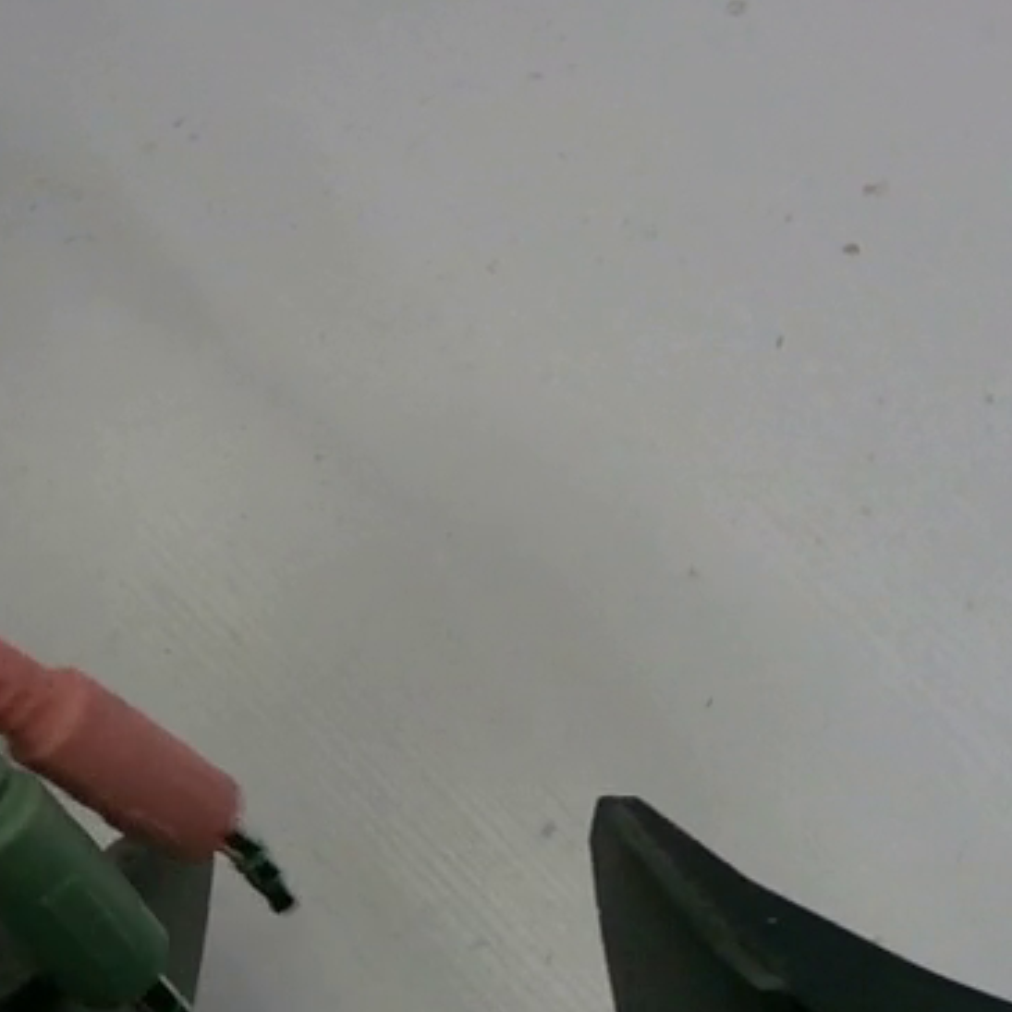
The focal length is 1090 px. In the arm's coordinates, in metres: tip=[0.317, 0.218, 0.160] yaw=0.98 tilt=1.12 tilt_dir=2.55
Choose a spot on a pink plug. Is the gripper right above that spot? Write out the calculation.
Pink plug: pixel (84, 730)
Where the gripper would land: (401, 894)
Offset right in the picture ≈ -0.024 m
Offset up in the picture ≈ -0.002 m
Picture right, in the arm's axes = (cos(yaw), sin(yaw)) = (cos(0.98), sin(0.98)) = (0.557, 0.830)
Picture up, in the arm's axes = (-sin(yaw), cos(yaw)) = (-0.830, 0.557)
Move = offset right * picture right + offset up * picture up = -0.024 * (0.557, 0.830) + (-0.002) * (-0.830, 0.557) = (-0.012, -0.021) m
Goal = tip + move = (0.317, 0.218) + (-0.012, -0.021) = (0.305, 0.197) m
Distance to move = sqrt((-0.012)^2 + (-0.021)^2) = 0.024 m
Lined up (within 0.02 m)? 0.024 >= 0.02, so no
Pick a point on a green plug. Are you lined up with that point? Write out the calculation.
Green plug: pixel (15, 841)
Where the gripper would land: (401, 894)
Offset right in the picture ≈ -0.027 m
Offset up in the picture ≈ -0.011 m (measured in the arm's xy plane; from this camera angle, the point appears above the landing spot)
Picture right, in the arm's axes = (cos(yaw), sin(yaw)) = (cos(0.98), sin(0.98)) = (0.557, 0.830)
Picture up, in the arm's axes = (-sin(yaw), cos(yaw)) = (-0.830, 0.557)
Move = offset right * picture right + offset up * picture up = -0.027 * (0.557, 0.830) + (-0.011) * (-0.830, 0.557) = (-0.006, -0.029) m
Goal = tip + move = (0.317, 0.218) + (-0.006, -0.029) = (0.311, 0.189) m
Distance to move = sqrt((-0.006)^2 + (-0.029)^2) = 0.030 m
Lined up (within 0.02 m)? 0.030 >= 0.02, so no
